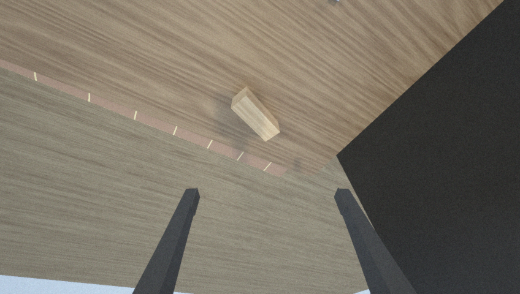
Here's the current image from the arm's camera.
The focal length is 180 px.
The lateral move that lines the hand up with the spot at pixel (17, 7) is 21.7cm to the left.
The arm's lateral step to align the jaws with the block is 0.9cm to the left.
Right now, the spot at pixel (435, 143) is 40.9cm from the gripper tips.
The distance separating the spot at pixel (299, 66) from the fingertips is 14.4cm.
